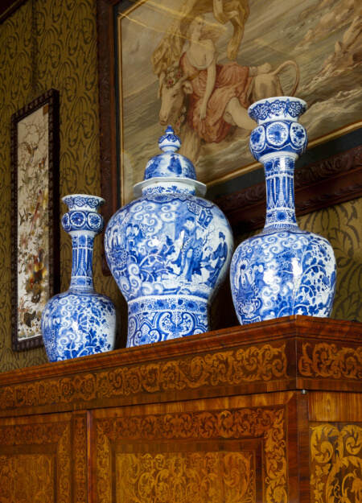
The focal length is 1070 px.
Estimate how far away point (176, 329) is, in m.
2.689
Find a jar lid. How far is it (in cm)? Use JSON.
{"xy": [170, 166], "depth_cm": 289.2}
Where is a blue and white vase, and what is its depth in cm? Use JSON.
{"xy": [281, 241], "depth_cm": 242.2}
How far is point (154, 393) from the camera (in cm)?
247.3
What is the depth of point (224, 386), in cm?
229.7
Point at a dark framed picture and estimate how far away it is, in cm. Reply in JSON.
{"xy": [33, 215], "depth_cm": 420.2}
